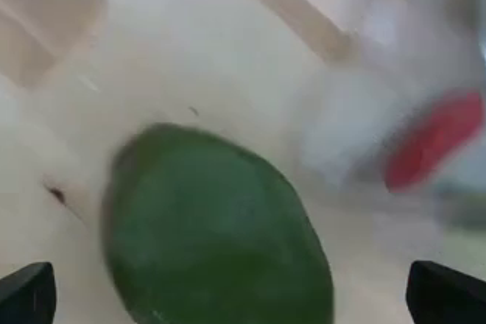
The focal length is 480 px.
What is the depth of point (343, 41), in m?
0.162
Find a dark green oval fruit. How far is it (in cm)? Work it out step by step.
Pixel: (215, 265)
Edge pixels: (127, 310), (308, 220)
Apparent size = sqrt((308 - 127)^2 + (310 - 220)^2) = 202 px
True size ≈ 4.8 cm
Distance = focal length * true size / apparent size = 480 * 4.8 / 202 = 11.4 cm
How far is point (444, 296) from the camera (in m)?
0.094
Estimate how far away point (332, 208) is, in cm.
16.0
